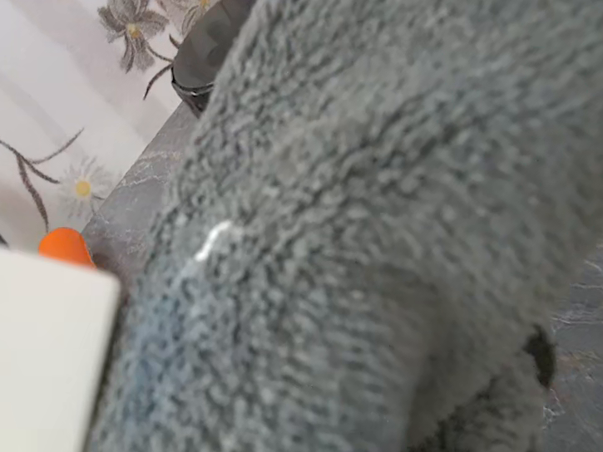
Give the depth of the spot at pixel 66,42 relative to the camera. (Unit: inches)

around 25.1 inches

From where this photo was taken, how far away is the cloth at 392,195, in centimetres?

around 5.7 centimetres

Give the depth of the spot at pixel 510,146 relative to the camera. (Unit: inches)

around 2.3 inches

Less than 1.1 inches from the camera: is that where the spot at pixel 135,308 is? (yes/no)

no

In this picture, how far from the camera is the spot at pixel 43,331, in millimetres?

around 58 millimetres

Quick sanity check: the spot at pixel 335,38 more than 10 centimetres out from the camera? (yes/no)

no

